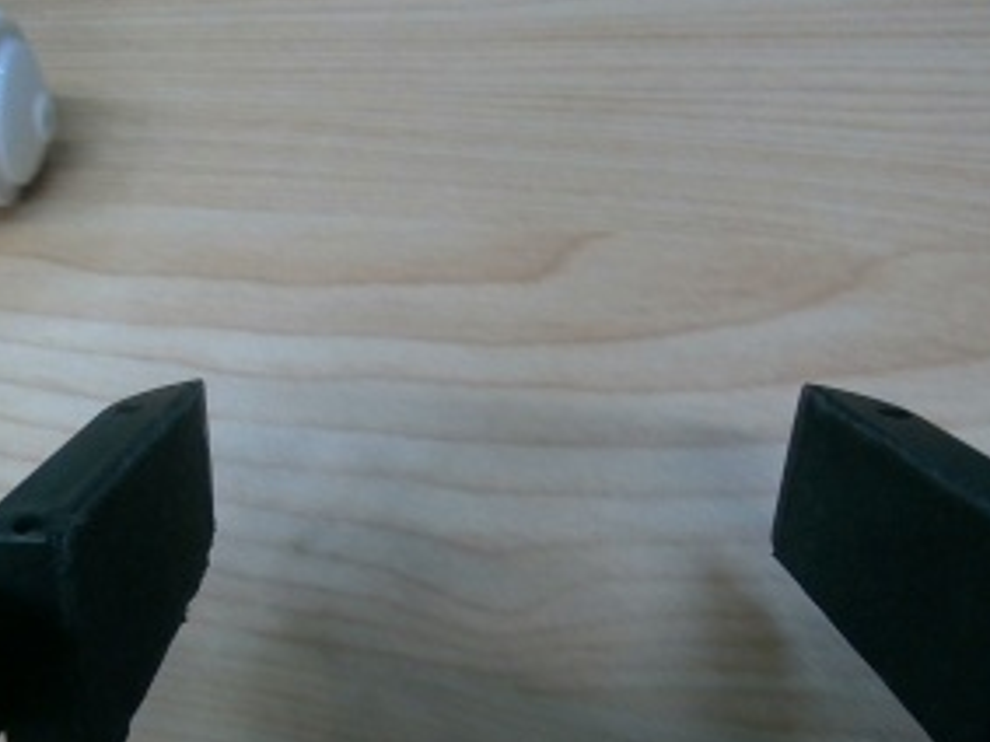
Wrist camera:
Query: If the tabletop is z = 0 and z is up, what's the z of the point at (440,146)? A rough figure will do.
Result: About 0 centimetres
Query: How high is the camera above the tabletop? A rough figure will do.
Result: About 11 centimetres
